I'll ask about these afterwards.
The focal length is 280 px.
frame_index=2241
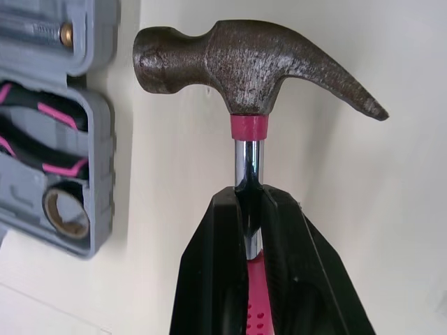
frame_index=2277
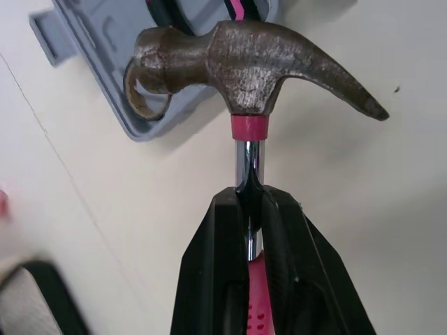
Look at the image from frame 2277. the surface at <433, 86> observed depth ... 113 mm.
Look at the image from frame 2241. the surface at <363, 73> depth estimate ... 116 mm.
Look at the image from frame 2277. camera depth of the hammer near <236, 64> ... 85 mm.
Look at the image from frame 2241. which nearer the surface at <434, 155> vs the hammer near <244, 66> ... The hammer near <244, 66>.
